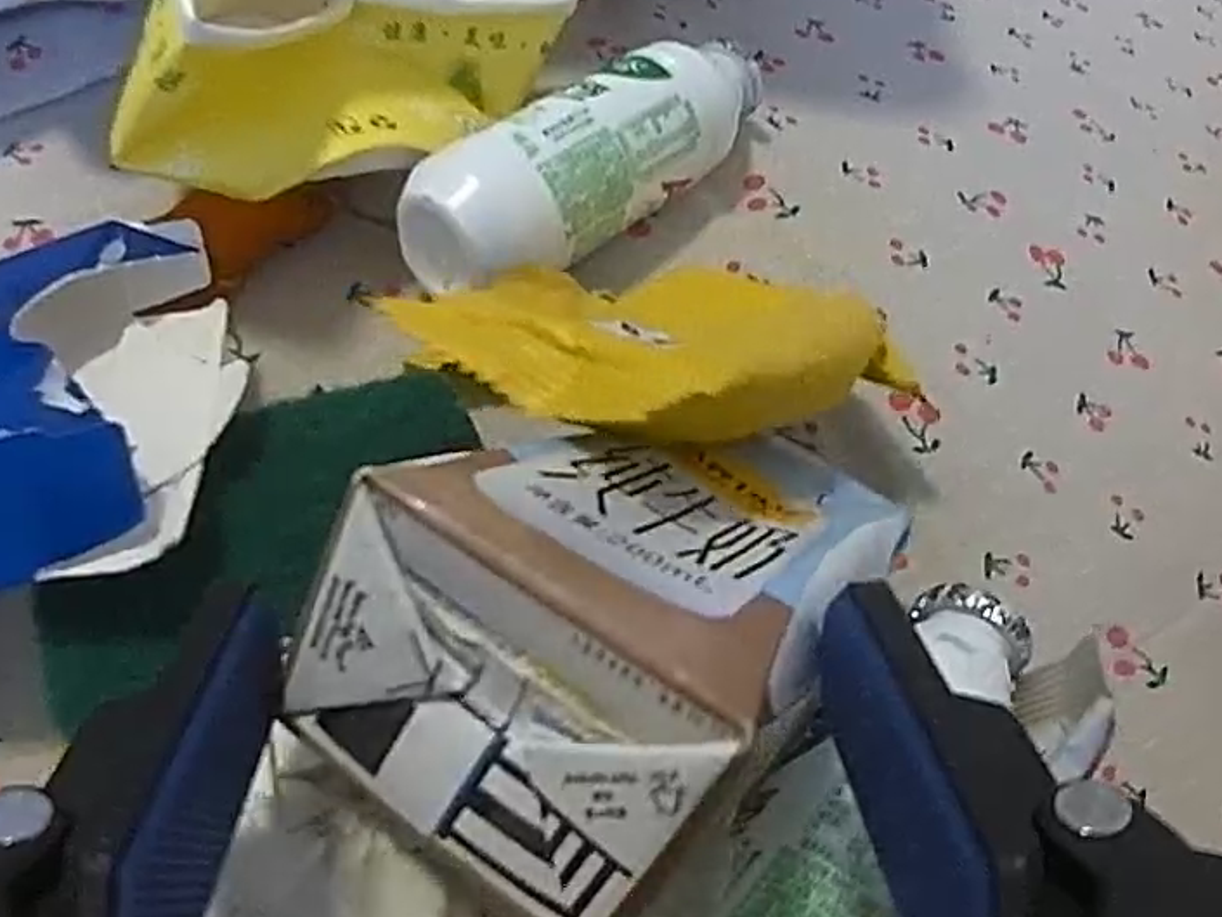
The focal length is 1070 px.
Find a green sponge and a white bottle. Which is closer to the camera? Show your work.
Green sponge: pixel (278, 470), depth ≈ 18.5 cm
White bottle: pixel (576, 165), depth ≈ 24.3 cm
Compare the depths: 18.5 < 24.3
Closer: green sponge
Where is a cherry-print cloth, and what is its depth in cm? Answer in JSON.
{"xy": [1106, 196], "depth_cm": 31.9}
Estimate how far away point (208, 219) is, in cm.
23.5
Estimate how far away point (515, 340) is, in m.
0.161
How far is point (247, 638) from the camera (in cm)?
10.3
